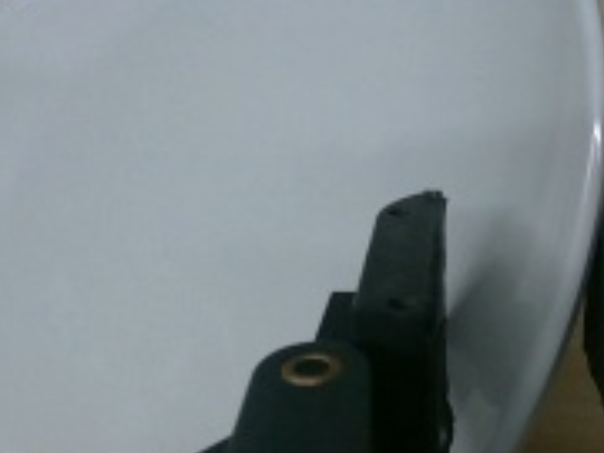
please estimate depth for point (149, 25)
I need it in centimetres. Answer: 19.7 centimetres
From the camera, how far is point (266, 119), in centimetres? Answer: 16.8 centimetres
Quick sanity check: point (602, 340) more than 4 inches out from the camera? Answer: no
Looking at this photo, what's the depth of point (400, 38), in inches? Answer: 5.6 inches
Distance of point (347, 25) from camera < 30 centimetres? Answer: yes
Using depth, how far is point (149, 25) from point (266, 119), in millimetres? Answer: 51 millimetres
